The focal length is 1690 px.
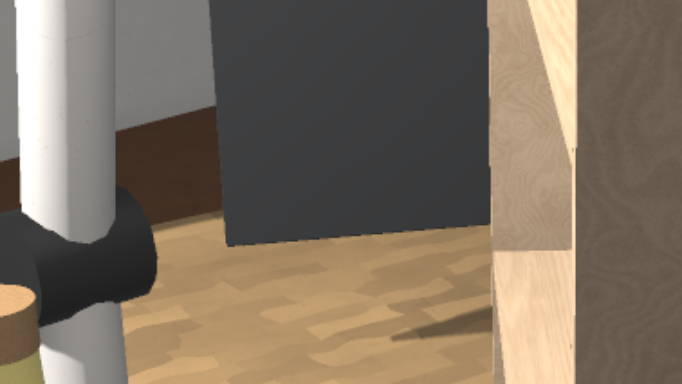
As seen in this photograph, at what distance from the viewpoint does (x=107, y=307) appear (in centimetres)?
85.2

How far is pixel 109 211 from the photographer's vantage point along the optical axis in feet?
2.741

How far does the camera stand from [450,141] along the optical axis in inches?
39.34

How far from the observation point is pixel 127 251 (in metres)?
0.843

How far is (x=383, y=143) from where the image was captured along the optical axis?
994mm

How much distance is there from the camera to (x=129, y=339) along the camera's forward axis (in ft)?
3.630

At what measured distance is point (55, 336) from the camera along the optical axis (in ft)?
2.781

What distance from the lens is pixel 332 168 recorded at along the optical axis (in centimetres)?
99.5
